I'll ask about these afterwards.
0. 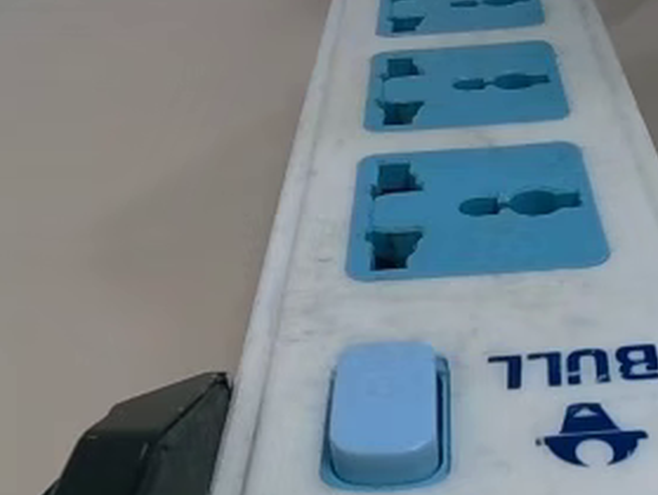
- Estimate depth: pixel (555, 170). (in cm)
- Approximately 12.8cm.
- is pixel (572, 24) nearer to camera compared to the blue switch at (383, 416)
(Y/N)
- N.
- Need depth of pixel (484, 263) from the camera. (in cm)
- Approximately 11.1cm.
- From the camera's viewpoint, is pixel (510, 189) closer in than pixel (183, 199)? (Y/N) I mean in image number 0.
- Y.
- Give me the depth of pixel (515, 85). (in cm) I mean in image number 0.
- Approximately 15.8cm.
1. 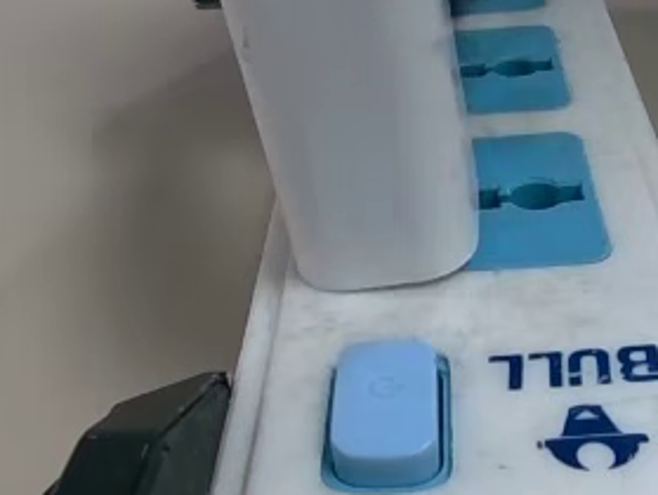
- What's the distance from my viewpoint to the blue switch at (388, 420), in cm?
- Approximately 8.9cm.
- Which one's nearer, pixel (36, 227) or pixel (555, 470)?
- Pixel (555, 470).
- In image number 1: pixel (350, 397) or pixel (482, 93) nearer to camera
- Pixel (350, 397).
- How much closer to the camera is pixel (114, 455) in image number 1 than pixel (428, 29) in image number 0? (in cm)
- 10.2cm.
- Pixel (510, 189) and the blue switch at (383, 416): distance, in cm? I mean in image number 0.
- Approximately 4.8cm.
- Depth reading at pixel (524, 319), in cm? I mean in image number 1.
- Approximately 10.3cm.
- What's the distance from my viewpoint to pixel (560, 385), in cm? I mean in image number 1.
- Approximately 9.4cm.
